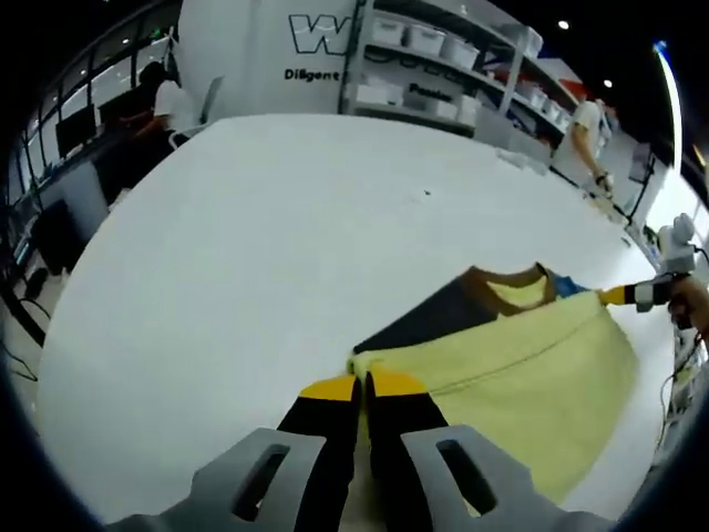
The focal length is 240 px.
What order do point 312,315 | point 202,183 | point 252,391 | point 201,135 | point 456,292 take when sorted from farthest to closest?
point 201,135 > point 202,183 > point 456,292 > point 312,315 > point 252,391

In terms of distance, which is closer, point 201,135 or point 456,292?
point 456,292

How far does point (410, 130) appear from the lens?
66.6 cm

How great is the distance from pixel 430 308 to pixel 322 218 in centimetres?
13.6

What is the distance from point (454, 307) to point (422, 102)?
271.3 centimetres

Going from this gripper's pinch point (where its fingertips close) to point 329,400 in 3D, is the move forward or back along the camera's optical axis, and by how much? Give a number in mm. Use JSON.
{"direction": "back", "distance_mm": 44}

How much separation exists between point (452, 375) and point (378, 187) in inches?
9.76

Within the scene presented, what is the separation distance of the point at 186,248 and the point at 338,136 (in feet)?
1.36

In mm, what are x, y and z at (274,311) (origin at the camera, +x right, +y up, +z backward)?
(-58, -32, -150)

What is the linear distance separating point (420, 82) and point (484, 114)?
3.083 ft

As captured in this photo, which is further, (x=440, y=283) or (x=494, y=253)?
(x=494, y=253)

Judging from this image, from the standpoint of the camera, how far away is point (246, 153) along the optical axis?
0.35 meters

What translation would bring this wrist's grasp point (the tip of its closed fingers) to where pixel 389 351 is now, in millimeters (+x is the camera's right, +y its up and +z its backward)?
(20, 1, -4)

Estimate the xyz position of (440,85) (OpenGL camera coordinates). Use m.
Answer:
(0.903, 2.003, -1.952)

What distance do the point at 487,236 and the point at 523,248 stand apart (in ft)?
0.20

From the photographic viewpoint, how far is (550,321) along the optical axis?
16.1 cm

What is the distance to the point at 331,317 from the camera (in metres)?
0.15

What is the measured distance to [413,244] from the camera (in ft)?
0.73

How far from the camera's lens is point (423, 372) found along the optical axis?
0.397 ft

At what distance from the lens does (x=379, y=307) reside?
166 millimetres

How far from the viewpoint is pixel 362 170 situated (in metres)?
0.34

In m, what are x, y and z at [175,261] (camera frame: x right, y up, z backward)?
(-0.165, 0.004, -0.164)

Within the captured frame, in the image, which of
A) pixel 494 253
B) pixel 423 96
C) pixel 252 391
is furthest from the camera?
pixel 423 96

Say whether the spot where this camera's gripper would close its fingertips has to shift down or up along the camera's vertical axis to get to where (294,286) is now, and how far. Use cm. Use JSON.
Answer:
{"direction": "up", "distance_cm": 3.5}

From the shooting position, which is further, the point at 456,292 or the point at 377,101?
the point at 377,101

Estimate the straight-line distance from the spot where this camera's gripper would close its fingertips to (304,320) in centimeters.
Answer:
4.4

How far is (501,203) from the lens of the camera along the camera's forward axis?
0.35 m
